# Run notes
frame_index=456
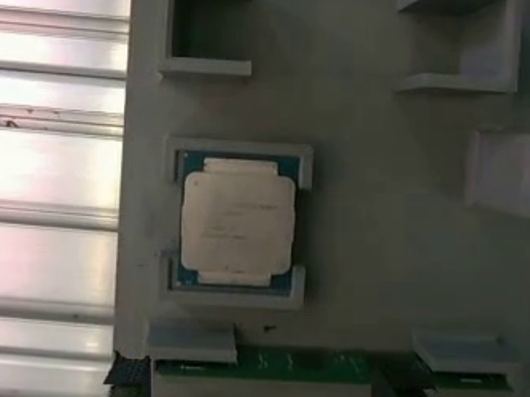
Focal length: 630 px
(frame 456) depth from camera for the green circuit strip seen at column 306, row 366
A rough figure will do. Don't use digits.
Two hundred fifty-seven millimetres

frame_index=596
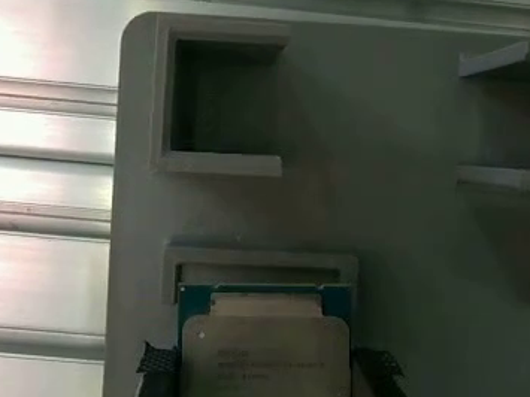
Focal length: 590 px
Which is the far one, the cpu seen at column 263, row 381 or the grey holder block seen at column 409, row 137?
The grey holder block

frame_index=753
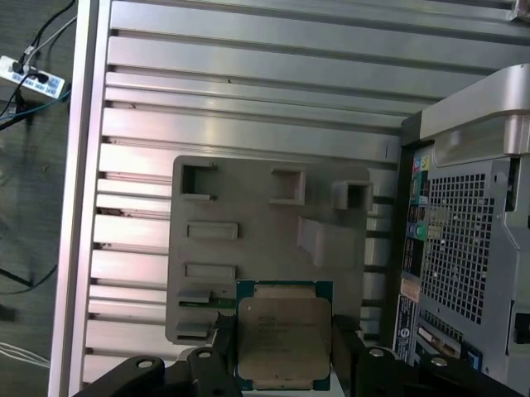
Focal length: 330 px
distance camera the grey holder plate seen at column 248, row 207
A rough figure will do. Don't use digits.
Three hundred sixty millimetres

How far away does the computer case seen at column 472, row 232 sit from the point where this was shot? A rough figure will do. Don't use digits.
Two hundred fifty-three millimetres

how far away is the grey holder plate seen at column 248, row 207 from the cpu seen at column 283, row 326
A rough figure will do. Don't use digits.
Two hundred eighteen millimetres

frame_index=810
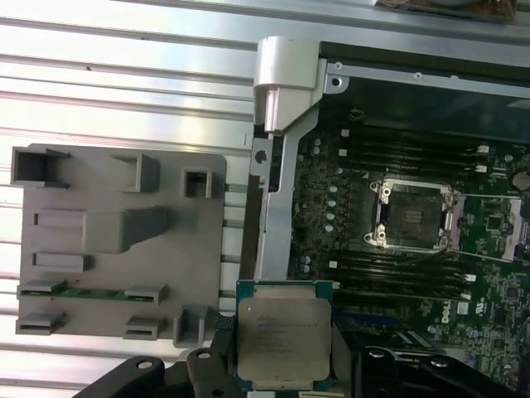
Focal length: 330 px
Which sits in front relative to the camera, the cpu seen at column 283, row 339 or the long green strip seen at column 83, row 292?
The cpu

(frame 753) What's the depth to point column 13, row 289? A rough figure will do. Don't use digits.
One thousand one hundred sixty-four millimetres

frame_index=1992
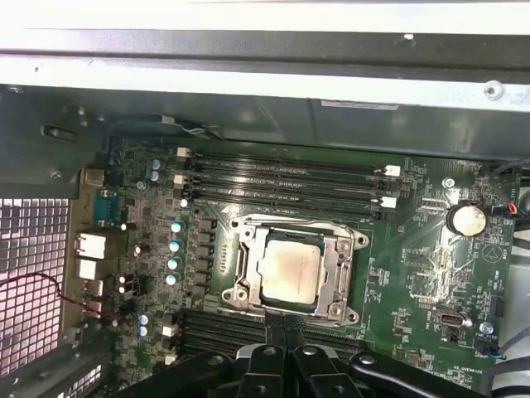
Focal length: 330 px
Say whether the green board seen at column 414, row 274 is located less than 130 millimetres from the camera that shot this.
No

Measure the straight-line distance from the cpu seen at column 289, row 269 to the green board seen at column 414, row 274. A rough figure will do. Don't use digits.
Eighty-eight millimetres

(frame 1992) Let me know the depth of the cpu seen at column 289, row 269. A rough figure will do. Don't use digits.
Two hundred thirty-nine millimetres

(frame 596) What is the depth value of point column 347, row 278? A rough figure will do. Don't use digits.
One hundred seventy-nine millimetres

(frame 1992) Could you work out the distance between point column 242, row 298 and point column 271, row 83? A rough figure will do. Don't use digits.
One hundred eighty-eight millimetres

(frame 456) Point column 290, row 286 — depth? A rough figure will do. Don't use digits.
Two hundred fifty-three millimetres

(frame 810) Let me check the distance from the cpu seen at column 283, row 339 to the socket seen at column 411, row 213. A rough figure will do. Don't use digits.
Two hundred sixty millimetres

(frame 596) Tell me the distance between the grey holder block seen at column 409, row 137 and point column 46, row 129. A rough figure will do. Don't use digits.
One hundred sixteen millimetres

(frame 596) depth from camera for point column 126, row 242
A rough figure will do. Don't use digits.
One hundred eighty-four millimetres

